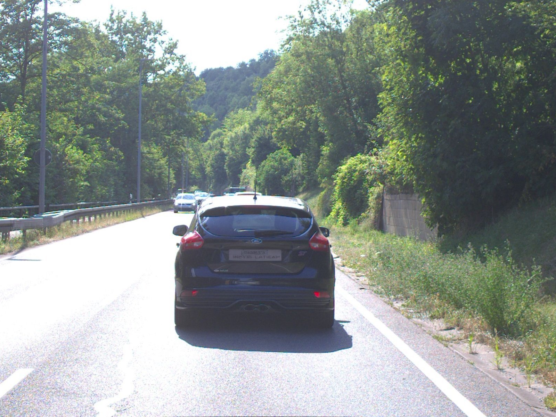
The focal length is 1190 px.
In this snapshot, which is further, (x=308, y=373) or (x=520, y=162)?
(x=520, y=162)

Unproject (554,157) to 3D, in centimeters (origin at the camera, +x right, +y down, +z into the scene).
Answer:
(520, -95, 2250)

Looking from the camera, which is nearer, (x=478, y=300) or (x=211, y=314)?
(x=211, y=314)

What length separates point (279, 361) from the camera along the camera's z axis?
10611 mm

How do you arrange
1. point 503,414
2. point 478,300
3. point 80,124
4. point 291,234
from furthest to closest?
1. point 80,124
2. point 478,300
3. point 291,234
4. point 503,414

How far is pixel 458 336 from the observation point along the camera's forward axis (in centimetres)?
1268

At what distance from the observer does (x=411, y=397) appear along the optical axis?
29.5 ft

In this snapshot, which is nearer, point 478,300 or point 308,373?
point 308,373

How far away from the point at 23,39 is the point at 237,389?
57.3 meters

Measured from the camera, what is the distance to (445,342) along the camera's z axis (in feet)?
39.8

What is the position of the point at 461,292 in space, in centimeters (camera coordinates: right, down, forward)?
(230, 105, 1496)

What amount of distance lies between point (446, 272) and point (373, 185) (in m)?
29.3

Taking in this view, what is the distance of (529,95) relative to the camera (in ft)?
78.6

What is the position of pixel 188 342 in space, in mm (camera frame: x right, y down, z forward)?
(-902, 1331, 11931)

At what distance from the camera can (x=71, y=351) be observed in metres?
11.2

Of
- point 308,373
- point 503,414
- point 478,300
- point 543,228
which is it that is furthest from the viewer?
point 543,228

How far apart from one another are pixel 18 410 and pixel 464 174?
56.6 ft

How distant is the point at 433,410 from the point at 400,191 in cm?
2927

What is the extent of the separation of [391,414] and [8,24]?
60.6 meters

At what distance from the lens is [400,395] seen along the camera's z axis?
356 inches

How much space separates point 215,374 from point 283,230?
2.94m

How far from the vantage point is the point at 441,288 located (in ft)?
53.9

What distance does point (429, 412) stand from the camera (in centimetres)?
833
